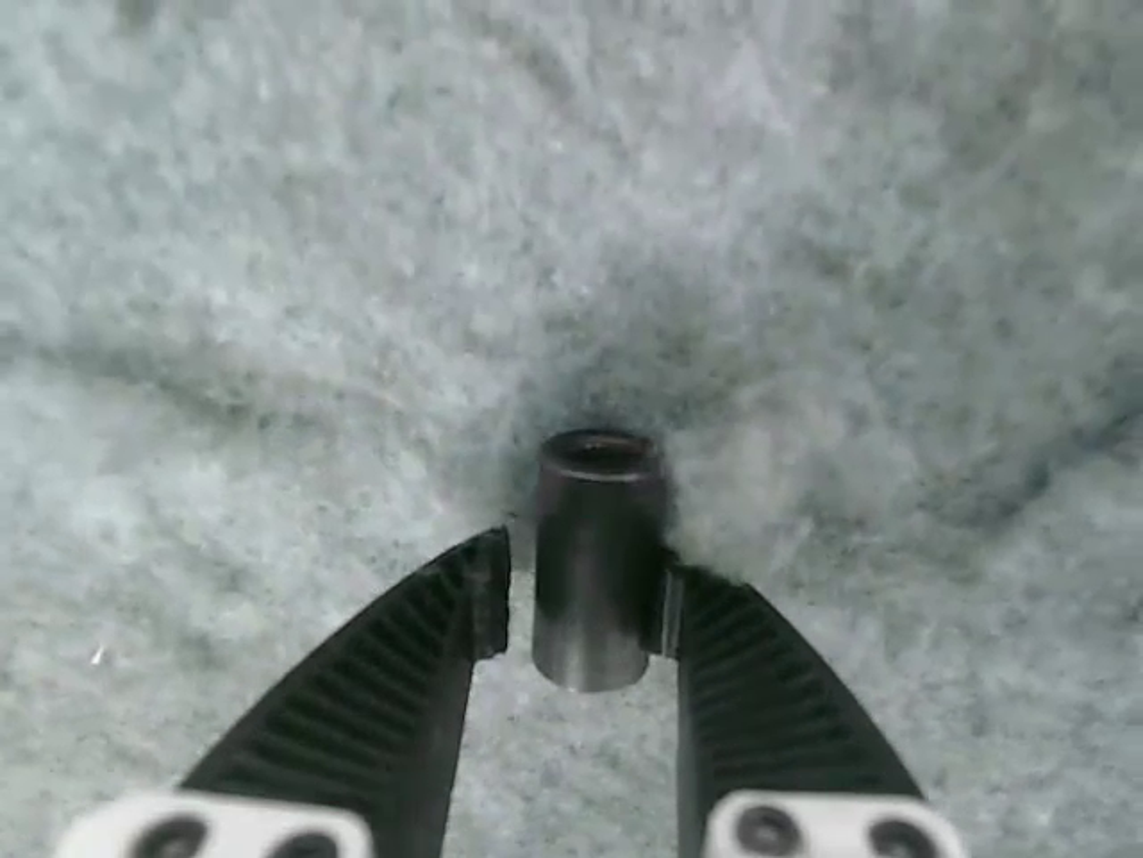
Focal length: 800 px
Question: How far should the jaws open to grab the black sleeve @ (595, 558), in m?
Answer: roughly 0.022 meters

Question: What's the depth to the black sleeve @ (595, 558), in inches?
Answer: Around 4.4 inches.

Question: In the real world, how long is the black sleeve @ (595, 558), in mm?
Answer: Looks like 38 millimeters.

